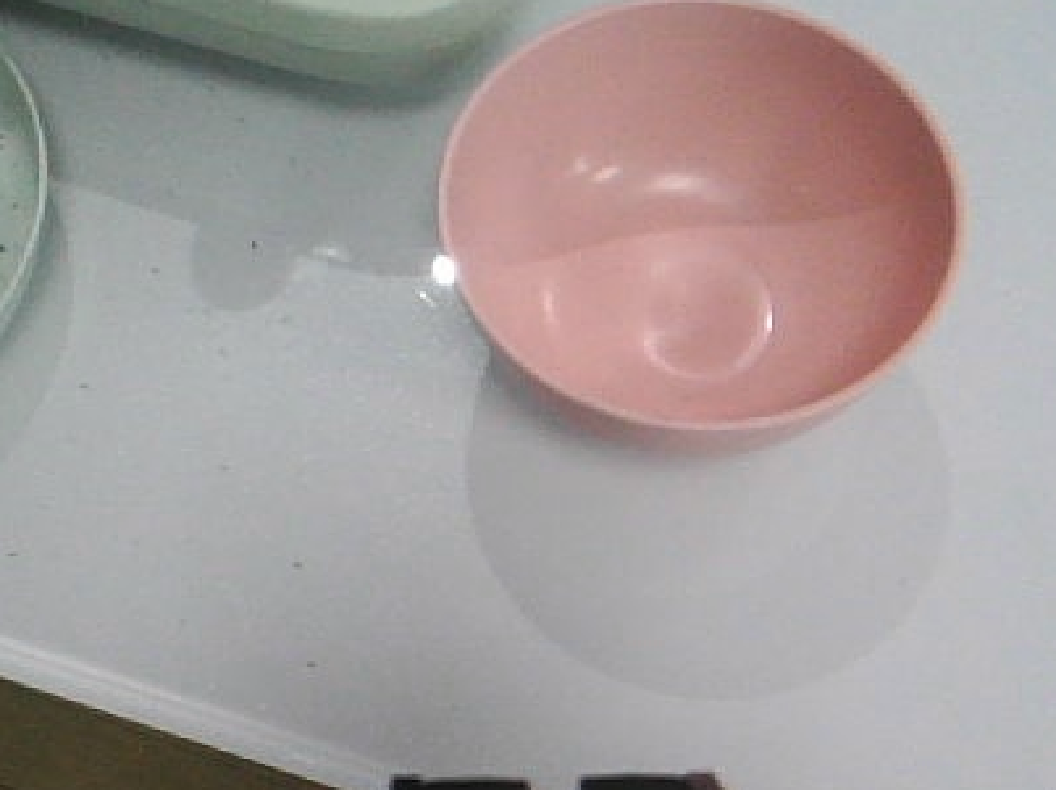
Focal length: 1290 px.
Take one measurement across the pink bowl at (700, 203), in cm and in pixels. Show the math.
True size ≈ 13.6 cm
Edge pixels: (440, 213), (957, 213)
Size in pixels = 957 - 440 = 517 px
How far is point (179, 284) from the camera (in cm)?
39.1
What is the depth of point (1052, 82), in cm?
42.2
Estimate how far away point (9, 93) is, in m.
0.398
